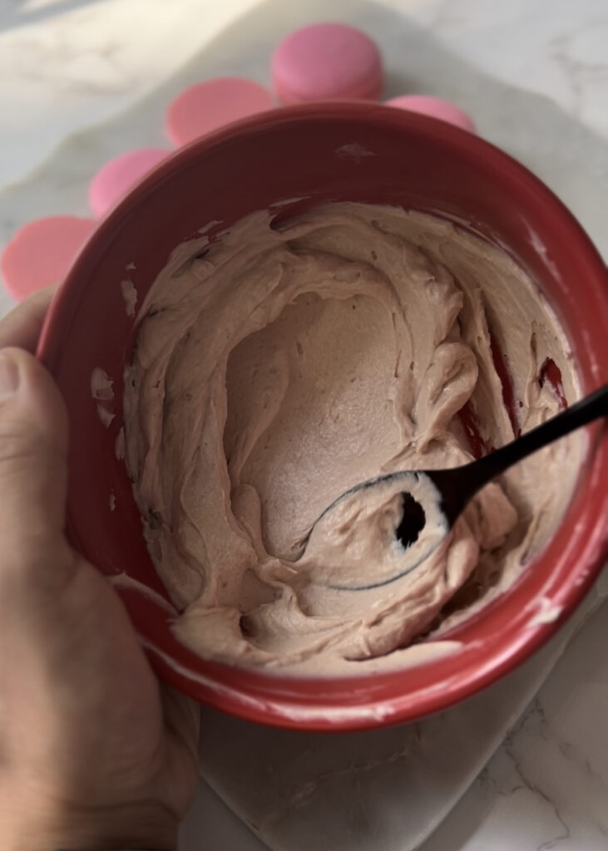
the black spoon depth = 13.5 inches
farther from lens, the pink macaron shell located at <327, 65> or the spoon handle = The pink macaron shell
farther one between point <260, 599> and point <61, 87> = Point <61, 87>
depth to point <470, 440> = 15.0 inches
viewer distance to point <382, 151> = 13.5 inches
